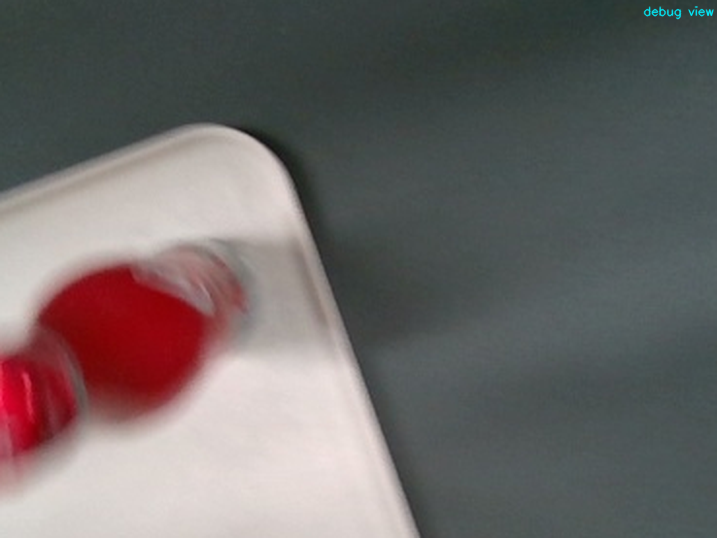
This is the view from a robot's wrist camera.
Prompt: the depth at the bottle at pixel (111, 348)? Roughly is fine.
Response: roughly 8 inches

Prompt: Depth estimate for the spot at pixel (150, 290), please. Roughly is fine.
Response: roughly 9 inches

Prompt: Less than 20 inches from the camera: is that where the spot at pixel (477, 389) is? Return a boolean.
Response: true

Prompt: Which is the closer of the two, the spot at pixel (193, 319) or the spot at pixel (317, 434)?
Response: the spot at pixel (193, 319)

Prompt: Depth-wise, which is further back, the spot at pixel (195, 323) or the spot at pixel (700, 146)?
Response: the spot at pixel (700, 146)

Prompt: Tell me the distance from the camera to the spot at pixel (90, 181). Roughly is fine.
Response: roughly 13 inches

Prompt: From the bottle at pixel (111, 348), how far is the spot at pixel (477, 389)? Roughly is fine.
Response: roughly 7 inches

